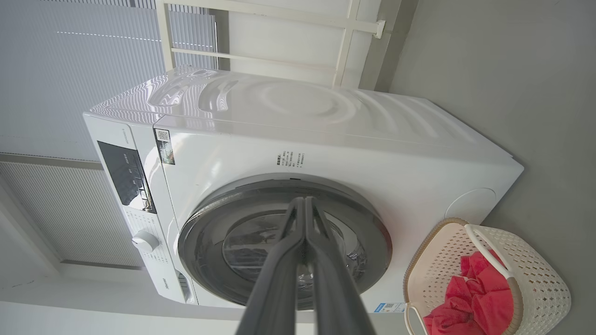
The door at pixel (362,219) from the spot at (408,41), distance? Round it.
91cm.

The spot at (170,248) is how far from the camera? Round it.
54cm.

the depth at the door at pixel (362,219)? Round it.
42cm.

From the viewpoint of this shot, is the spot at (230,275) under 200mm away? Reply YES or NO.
NO.

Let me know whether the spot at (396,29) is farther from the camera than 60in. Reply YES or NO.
NO.

